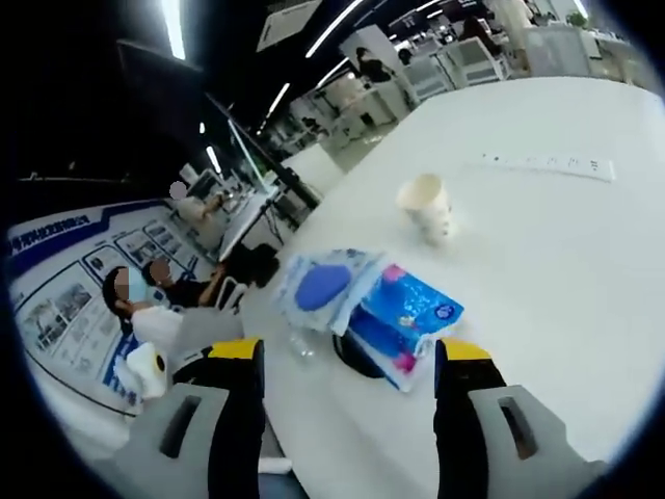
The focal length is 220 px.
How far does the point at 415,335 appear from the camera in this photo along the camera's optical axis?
0.556 ft

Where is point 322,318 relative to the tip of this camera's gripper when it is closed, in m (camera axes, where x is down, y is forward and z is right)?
(0.026, 0.101, -0.035)

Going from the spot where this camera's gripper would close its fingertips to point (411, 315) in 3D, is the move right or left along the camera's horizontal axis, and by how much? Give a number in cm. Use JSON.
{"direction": "right", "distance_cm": 6.0}

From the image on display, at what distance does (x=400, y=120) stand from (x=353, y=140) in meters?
1.469

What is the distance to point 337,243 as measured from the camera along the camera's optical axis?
18.71 inches

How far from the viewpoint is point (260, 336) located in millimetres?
429

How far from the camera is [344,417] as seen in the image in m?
0.202

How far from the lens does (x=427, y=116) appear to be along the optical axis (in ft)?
2.199

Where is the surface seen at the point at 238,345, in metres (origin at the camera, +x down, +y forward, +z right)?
(0.050, 0.091, -0.052)

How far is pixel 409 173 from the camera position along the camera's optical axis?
480 mm

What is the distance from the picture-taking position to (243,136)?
615mm

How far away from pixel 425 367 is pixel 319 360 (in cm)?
16.1

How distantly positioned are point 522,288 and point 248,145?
0.792 metres

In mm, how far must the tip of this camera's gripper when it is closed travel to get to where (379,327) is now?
121

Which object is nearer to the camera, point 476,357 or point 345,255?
point 476,357

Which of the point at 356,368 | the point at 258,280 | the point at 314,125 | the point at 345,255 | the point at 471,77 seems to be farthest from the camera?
the point at 314,125

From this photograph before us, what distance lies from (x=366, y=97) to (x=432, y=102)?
3530mm

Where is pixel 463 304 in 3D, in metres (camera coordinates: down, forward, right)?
(0.067, 0.213, 0.133)

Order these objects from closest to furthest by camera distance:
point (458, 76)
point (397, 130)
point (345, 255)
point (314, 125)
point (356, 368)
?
point (356, 368), point (345, 255), point (397, 130), point (458, 76), point (314, 125)

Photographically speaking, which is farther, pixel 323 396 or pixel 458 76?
pixel 458 76

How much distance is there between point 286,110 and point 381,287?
5.479 meters

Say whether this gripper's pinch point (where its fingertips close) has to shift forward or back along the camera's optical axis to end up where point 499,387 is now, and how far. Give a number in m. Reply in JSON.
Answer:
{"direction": "back", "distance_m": 0.076}

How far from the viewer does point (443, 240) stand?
285 millimetres

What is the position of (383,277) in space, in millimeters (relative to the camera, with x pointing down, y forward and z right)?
(42, 275, 50)

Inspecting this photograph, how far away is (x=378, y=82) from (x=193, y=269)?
180.61 inches

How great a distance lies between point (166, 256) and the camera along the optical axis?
286.8 centimetres

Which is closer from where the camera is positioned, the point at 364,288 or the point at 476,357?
the point at 476,357
